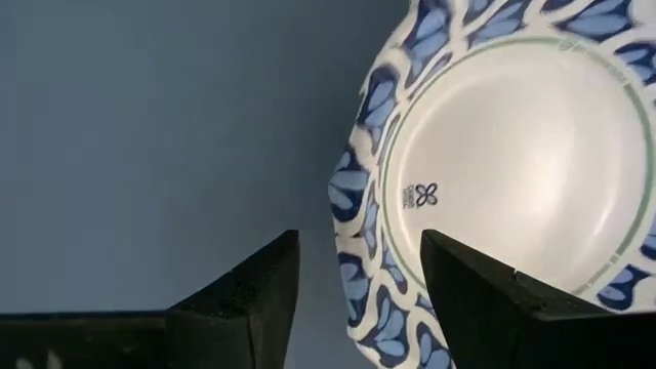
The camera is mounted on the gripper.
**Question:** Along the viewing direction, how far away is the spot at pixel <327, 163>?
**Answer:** approx. 15.5cm

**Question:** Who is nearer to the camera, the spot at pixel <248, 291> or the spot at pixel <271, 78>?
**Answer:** the spot at pixel <248, 291>

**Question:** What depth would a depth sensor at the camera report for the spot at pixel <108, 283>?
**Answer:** approx. 15.1cm

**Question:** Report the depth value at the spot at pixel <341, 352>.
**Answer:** approx. 17.1cm

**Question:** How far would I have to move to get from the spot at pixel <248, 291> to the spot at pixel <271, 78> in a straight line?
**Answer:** approx. 10.6cm

